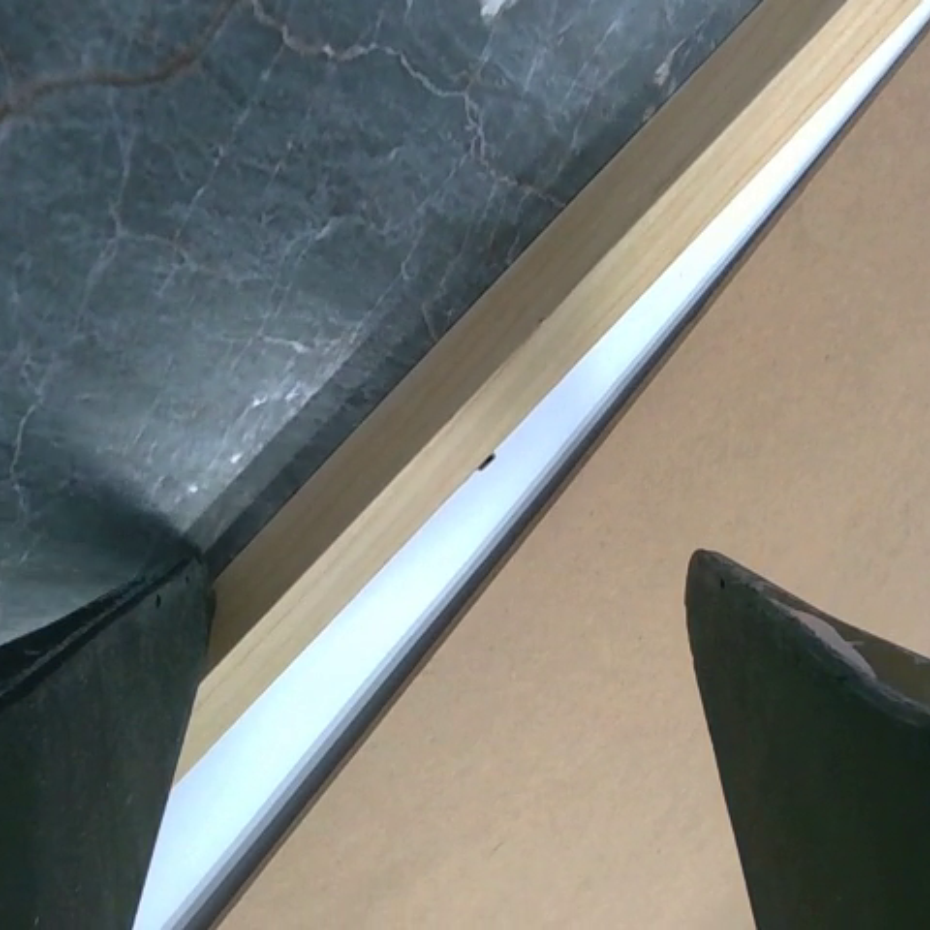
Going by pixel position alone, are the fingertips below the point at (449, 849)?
No.
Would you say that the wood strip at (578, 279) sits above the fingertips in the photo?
Yes.
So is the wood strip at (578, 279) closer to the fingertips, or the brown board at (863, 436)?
When the wood strip at (578, 279) and the brown board at (863, 436) are compared by distance to the fingertips, the closer is the wood strip.
